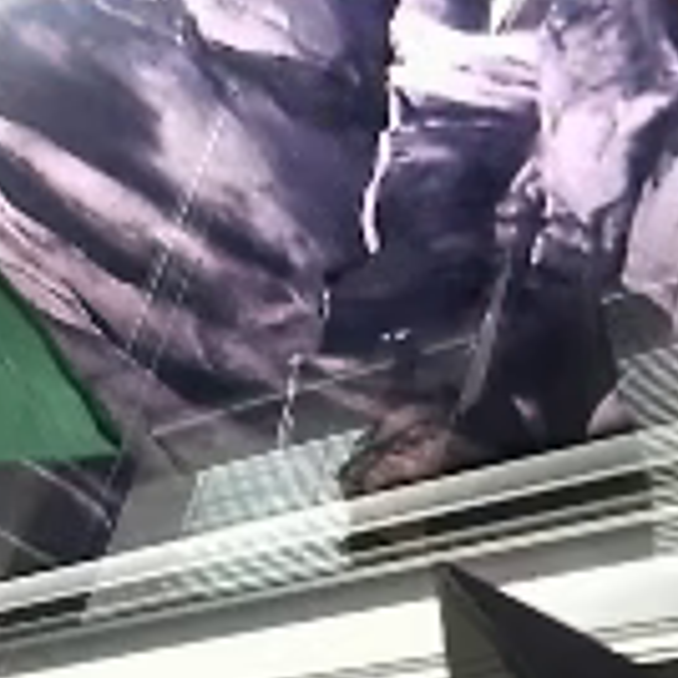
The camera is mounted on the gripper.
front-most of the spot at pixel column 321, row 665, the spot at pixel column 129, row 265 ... spot at pixel column 129, row 265
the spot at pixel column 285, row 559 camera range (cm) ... 35.6
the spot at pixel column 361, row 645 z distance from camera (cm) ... 37.4
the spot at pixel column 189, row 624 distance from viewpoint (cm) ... 38.1
